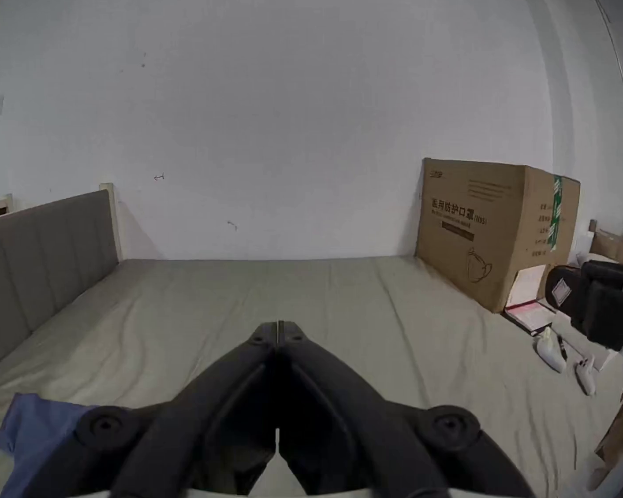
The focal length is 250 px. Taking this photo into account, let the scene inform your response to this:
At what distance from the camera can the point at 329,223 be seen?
1142 millimetres

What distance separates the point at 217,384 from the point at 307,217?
3.481 feet

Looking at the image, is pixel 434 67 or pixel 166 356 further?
pixel 434 67

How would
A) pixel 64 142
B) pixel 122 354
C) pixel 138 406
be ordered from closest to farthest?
pixel 138 406, pixel 122 354, pixel 64 142

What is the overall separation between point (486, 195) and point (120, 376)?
1.200 m

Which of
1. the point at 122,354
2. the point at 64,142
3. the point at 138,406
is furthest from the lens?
the point at 64,142

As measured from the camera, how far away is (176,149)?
90.6 cm

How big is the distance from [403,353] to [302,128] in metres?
0.905

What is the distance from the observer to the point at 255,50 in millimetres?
817

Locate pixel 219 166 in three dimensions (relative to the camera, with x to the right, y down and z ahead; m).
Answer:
(-0.386, -0.348, 0.969)

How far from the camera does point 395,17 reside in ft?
2.752

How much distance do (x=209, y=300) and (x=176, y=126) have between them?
29.21 inches

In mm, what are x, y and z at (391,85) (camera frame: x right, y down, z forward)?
(400, -740, 967)

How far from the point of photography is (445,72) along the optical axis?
0.973 metres

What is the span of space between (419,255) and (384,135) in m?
0.621

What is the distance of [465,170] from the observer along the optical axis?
33.93 inches

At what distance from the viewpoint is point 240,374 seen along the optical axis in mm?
76

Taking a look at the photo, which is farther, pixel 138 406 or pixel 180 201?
pixel 180 201

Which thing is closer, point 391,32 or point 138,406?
point 138,406

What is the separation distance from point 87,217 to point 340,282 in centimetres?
103.1

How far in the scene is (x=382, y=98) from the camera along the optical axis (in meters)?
0.986

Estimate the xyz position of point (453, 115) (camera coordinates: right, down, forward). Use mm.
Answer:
(767, -663, 1064)

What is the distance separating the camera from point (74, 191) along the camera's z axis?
0.844 meters
